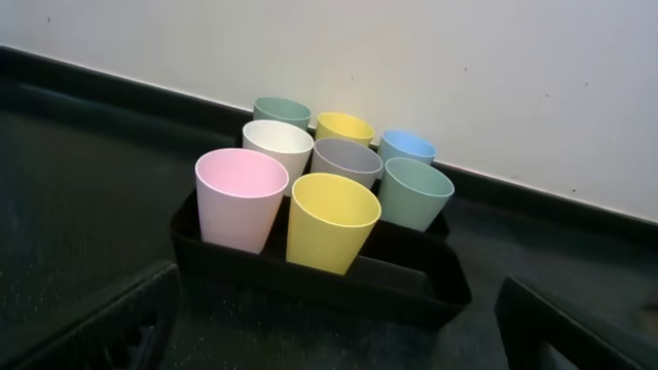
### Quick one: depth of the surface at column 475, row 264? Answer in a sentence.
The range from the camera to the surface at column 475, row 264 is 39.2 centimetres.

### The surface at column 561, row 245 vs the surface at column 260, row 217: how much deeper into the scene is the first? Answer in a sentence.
Relative to the camera, the surface at column 561, row 245 is deeper than the surface at column 260, row 217 by 20.8 centimetres.

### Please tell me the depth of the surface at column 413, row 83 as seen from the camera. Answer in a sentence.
The estimated depth of the surface at column 413, row 83 from the camera is 45.5 centimetres.

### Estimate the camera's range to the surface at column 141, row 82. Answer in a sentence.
The distance from the camera to the surface at column 141, row 82 comes out to 50.2 centimetres.

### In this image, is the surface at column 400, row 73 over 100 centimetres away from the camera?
No.

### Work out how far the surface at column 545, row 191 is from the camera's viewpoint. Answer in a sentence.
The distance between the lens and the surface at column 545, row 191 is 51.2 centimetres.

